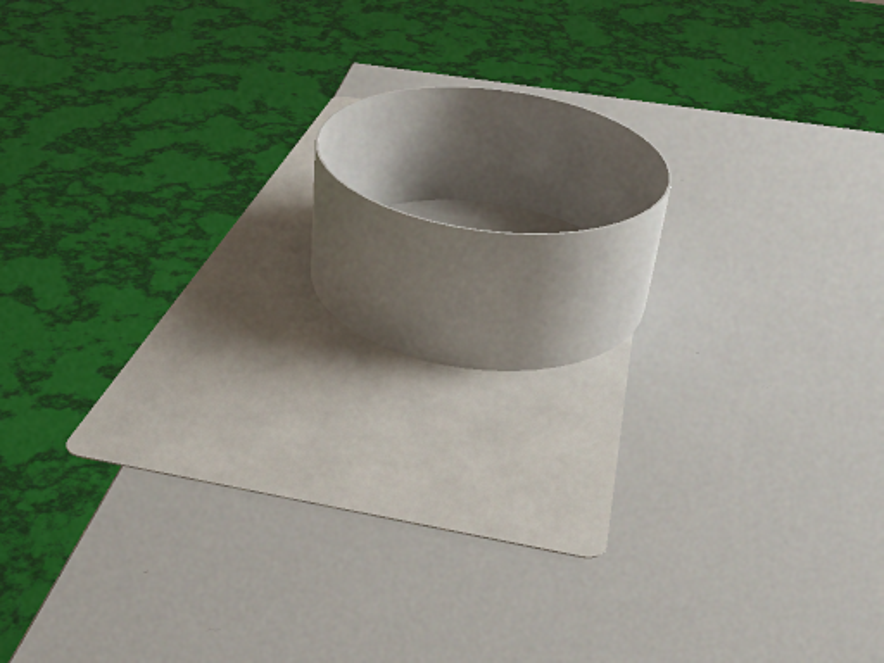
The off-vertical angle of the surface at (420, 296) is 0 degrees.
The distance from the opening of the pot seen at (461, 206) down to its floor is 4 inches.
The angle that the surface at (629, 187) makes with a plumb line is 0 degrees.
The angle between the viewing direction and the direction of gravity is 59 degrees.
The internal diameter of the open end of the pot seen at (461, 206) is 9 inches.
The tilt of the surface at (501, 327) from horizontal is 90 degrees.
